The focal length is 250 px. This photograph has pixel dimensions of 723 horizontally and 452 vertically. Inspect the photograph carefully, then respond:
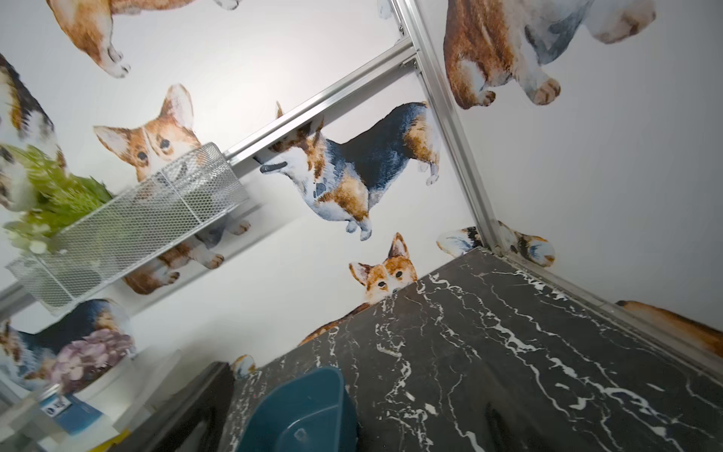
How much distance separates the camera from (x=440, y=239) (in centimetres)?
61.9

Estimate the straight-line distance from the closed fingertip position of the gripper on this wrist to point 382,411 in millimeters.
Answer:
318

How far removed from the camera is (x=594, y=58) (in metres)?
0.24

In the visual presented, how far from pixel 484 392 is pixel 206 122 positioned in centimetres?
60.9

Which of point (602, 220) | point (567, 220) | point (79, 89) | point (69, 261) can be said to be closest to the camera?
point (602, 220)

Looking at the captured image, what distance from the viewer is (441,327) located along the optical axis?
0.42 m

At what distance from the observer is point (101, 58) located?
1.594 feet

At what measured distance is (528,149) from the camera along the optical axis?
0.38 m

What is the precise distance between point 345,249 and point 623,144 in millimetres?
479

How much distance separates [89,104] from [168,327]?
1.595 ft

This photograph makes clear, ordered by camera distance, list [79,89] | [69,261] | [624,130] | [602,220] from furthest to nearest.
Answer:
[79,89] > [69,261] > [602,220] > [624,130]

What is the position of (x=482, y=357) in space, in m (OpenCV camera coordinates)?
(0.179, 0.162, 0.342)

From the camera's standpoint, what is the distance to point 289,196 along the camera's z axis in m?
0.58

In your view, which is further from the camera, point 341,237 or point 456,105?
point 341,237

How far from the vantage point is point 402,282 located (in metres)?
0.64

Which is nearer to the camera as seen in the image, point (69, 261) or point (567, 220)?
point (567, 220)

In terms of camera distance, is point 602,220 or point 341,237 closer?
point 602,220

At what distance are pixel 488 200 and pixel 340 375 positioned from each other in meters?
0.45

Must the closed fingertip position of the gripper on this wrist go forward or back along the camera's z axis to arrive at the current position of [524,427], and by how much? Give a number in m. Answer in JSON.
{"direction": "back", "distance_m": 0.031}

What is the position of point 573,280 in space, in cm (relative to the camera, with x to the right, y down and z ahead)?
(35.8, 7.7, 40.5)

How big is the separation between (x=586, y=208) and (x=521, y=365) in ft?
0.69

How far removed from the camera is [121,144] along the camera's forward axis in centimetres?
51.9

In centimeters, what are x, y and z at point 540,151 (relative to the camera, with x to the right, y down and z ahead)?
(27.2, -10.4, 36.1)

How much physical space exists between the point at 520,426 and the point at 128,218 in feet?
1.83

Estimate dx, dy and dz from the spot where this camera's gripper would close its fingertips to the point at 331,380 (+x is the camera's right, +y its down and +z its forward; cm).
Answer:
(-3.0, 16.4, 29.1)

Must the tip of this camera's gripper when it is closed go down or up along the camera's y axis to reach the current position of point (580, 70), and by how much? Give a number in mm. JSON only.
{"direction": "up", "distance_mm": 202}

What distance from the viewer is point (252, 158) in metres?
0.55
